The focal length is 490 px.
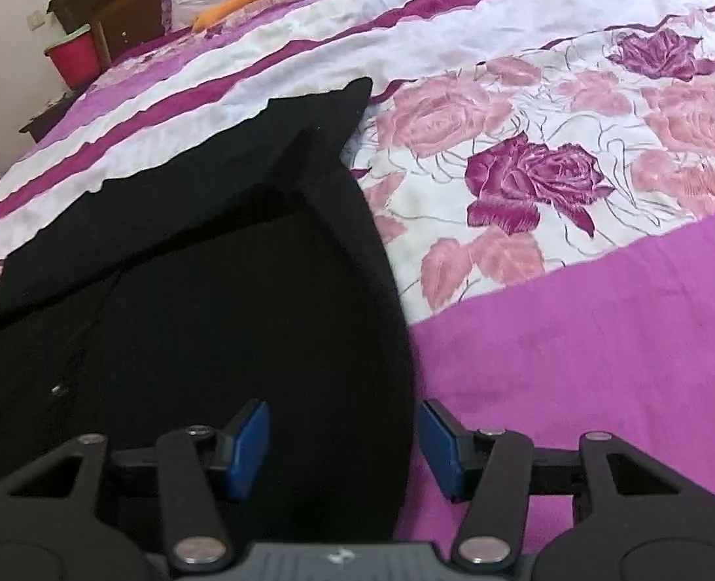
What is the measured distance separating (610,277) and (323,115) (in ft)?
0.957

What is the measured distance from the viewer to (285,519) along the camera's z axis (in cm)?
16.9

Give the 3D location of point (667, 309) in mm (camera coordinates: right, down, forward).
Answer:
(137, 8, 184)

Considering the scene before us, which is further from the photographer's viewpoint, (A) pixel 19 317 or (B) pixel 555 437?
(A) pixel 19 317

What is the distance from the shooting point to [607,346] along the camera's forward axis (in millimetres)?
182

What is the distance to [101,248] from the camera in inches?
15.27

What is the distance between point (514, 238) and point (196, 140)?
1.288ft

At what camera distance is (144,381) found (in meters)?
0.243

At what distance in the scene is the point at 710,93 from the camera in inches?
11.01

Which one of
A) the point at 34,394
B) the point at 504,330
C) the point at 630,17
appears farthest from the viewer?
the point at 630,17

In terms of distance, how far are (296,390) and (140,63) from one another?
1718 millimetres

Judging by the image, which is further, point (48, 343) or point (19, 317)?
point (19, 317)

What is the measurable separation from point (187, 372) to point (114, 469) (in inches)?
6.39

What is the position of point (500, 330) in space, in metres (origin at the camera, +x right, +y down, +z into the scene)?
(0.062, 0.017, 0.205)

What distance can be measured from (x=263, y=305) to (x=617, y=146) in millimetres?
238

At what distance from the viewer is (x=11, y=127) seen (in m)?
2.136

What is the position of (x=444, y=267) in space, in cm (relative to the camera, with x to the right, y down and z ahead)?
(4.3, -1.2, 24.1)

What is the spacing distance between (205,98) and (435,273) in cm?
54.1

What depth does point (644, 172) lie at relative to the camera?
24.8 centimetres

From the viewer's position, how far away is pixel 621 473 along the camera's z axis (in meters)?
0.078

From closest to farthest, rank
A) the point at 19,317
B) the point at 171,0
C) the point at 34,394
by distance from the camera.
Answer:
the point at 34,394, the point at 19,317, the point at 171,0

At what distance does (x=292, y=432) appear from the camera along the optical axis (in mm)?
195

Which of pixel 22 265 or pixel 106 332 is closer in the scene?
pixel 106 332
